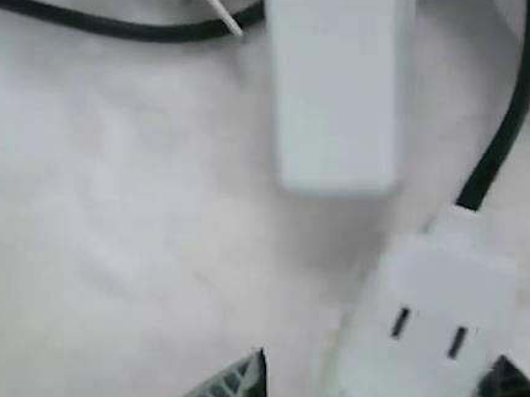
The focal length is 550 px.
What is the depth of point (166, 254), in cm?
13.0
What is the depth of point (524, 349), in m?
0.13
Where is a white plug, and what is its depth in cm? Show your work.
Position in the image: (420, 337)
Endpoints: (346, 324), (481, 374)
Size in the image = √((481 − 346)² + (374 − 324)²) = 144 px
Actual size ≈ 2.8 cm
Depth = focal length × actual size ÷ size in the image = 550 × 2.8 ÷ 144 = 10.7 cm
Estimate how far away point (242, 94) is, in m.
0.12
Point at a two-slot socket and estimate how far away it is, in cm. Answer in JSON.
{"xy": [401, 320], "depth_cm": 11.1}
